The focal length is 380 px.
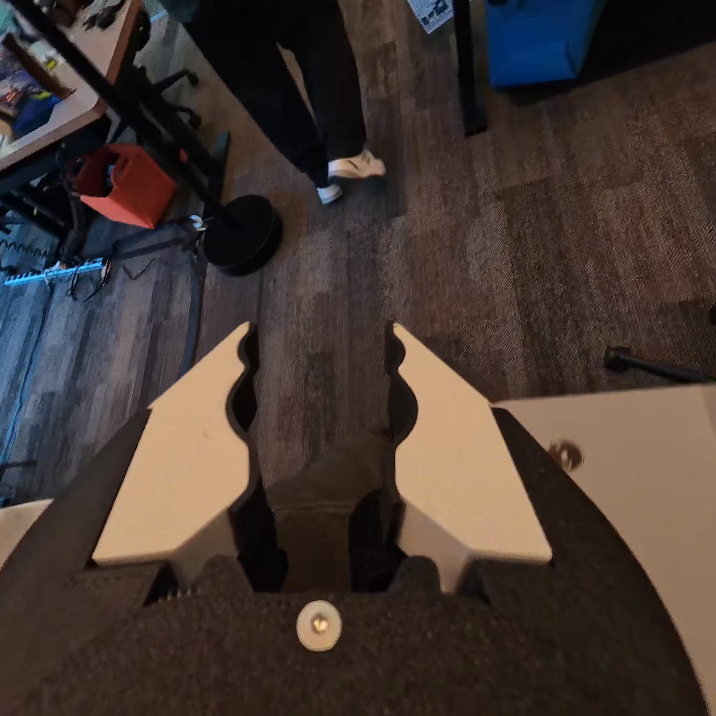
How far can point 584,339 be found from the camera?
1.109 metres

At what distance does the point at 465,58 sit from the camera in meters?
1.444

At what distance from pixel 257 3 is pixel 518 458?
1.315 m

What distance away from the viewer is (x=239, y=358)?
108 millimetres

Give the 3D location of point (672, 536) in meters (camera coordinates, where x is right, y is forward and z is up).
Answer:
(0.284, 0.371, -0.167)

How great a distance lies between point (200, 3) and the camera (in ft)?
3.022

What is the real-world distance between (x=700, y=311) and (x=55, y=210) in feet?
9.394

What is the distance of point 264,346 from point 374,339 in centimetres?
44.3

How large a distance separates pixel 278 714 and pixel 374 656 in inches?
0.49

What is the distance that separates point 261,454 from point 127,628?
1.328 m

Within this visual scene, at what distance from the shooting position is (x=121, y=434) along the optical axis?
79mm

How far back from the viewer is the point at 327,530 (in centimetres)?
35.3

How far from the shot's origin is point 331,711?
0.041m

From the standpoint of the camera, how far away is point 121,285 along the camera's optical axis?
1.878 metres

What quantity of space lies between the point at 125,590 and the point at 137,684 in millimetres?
15

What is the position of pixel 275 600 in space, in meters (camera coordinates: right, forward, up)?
(-0.012, 0.050, -0.034)

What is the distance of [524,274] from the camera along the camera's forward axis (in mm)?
1226

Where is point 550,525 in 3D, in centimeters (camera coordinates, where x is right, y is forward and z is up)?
(3.3, 6.8, -3.0)
